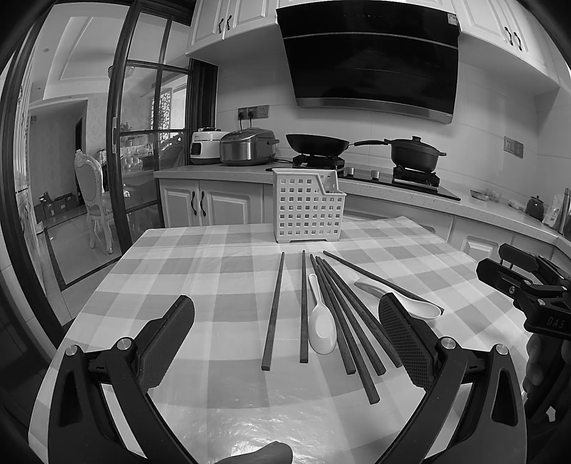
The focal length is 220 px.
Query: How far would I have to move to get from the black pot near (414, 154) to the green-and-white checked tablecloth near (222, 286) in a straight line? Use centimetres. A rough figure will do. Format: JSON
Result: {"estimate_cm": 86}
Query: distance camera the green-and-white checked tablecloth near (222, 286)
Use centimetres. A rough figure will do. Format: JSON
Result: {"estimate_cm": 31}
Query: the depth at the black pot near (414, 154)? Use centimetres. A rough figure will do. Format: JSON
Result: {"estimate_cm": 75}
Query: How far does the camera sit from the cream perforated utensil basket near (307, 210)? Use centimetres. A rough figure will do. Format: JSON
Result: {"estimate_cm": 44}
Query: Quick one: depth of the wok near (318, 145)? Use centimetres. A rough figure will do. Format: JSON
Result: {"estimate_cm": 90}
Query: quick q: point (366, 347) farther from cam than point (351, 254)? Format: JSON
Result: {"estimate": false}
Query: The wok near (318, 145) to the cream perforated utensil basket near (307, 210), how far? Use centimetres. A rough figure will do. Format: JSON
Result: {"estimate_cm": 58}
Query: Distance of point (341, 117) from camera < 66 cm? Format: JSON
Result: {"estimate": false}
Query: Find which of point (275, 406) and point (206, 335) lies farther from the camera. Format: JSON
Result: {"estimate": "point (206, 335)"}
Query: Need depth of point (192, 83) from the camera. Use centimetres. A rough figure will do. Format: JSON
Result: {"estimate_cm": 129}
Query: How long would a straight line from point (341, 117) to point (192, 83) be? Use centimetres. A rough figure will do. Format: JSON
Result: {"estimate_cm": 118}
